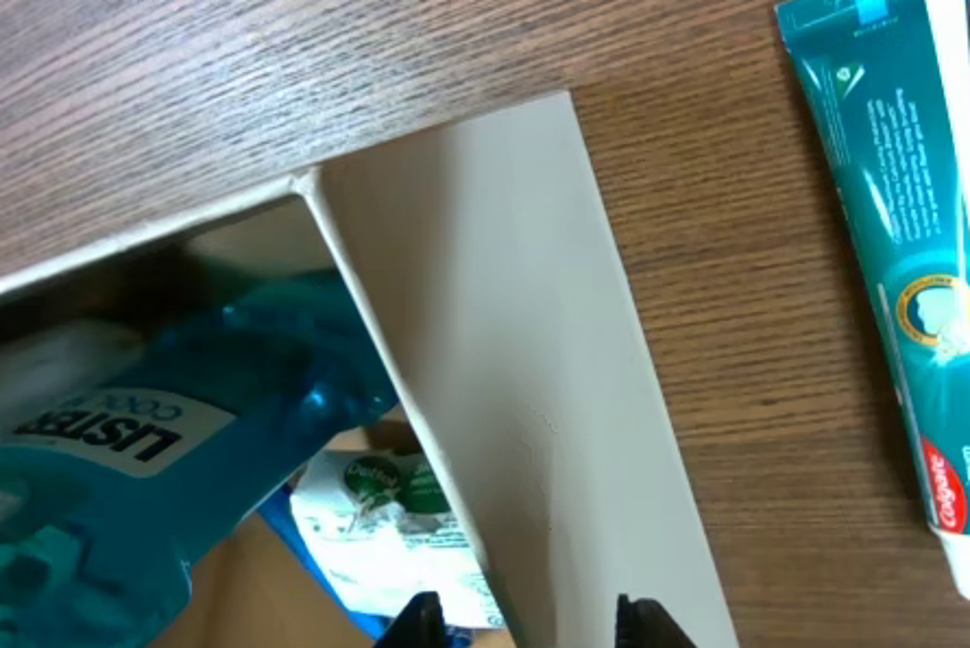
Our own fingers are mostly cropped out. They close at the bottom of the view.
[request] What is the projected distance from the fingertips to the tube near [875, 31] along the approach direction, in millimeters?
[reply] Something like 82 mm.
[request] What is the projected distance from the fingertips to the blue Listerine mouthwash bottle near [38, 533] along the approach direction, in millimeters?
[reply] Something like 14 mm.
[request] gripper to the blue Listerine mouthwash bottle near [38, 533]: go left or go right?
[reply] Left, as far as I can tell.
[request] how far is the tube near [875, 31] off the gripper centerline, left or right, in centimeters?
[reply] My estimate is 6.3 cm right.
